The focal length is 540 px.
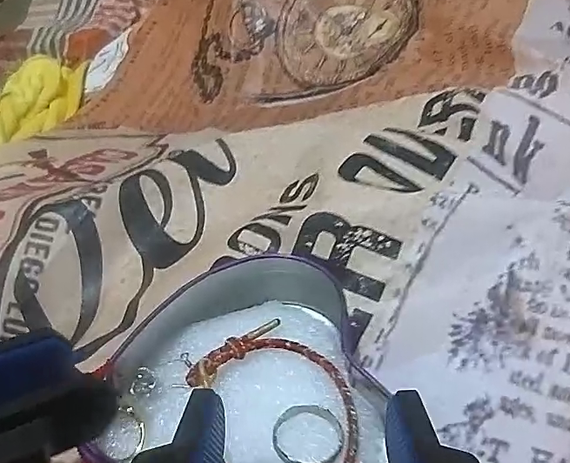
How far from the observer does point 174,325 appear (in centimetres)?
18.1

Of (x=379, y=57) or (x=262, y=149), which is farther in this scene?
(x=379, y=57)

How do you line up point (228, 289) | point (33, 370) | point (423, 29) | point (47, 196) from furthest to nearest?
point (423, 29) → point (47, 196) → point (228, 289) → point (33, 370)

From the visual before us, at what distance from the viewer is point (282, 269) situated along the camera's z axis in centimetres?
19.1

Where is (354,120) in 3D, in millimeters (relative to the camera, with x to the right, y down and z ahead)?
(38, -61, 290)

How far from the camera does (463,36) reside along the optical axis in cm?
36.9

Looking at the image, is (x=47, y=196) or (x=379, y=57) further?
(x=379, y=57)

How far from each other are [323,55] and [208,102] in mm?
107

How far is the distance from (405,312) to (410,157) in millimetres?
80

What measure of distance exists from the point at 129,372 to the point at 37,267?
108mm

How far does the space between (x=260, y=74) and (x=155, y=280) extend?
0.871 feet

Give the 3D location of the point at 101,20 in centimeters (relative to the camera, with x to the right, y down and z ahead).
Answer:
(-31.3, -36.4, 83.4)

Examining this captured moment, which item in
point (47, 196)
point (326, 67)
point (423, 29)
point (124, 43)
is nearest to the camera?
point (47, 196)

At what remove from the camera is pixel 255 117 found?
1.412 feet

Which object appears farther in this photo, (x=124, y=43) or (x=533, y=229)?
(x=124, y=43)

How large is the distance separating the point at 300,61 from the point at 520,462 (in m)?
0.375

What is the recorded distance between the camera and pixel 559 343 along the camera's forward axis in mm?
178

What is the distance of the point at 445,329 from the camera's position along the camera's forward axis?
0.194 meters

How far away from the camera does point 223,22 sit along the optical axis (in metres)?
0.472

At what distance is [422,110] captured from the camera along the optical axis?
29.6 centimetres

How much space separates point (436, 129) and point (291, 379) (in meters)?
0.168

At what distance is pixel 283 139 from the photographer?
0.942ft

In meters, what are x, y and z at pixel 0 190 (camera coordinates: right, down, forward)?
(-0.175, -0.028, 0.299)
